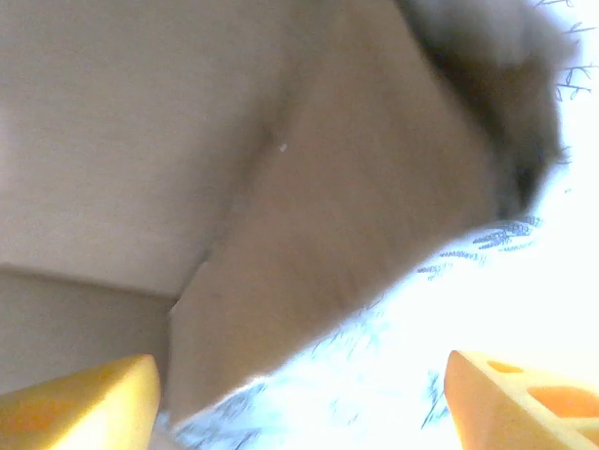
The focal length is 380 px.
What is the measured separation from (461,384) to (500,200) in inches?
2.89

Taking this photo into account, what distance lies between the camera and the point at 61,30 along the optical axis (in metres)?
0.136

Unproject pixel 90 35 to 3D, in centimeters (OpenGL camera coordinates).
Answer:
(-7.5, 6.8, -13.5)

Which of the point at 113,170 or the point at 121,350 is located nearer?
the point at 113,170

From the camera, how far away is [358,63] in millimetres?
120

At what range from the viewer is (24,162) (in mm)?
159

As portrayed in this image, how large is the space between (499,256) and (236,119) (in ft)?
0.359

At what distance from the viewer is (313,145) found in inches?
5.29

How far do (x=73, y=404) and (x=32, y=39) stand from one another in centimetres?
13.5

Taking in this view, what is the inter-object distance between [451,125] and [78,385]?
0.122 m

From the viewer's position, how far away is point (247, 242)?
0.153m

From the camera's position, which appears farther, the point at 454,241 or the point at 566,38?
the point at 454,241

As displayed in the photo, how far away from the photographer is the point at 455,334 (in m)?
0.158

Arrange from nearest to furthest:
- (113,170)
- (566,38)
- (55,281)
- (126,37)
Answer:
(566,38), (126,37), (113,170), (55,281)

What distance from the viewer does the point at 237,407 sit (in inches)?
7.69

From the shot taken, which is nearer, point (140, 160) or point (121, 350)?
point (140, 160)

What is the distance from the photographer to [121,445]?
76 millimetres

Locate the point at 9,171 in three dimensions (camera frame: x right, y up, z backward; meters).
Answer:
(-0.125, 0.023, -0.162)

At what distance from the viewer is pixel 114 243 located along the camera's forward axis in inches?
6.60

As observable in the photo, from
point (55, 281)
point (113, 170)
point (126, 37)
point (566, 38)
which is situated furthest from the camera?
point (55, 281)

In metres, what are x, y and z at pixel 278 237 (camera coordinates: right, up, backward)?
(-0.008, -0.005, -0.148)

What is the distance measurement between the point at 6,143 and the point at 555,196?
214mm

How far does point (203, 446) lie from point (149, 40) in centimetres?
20.5
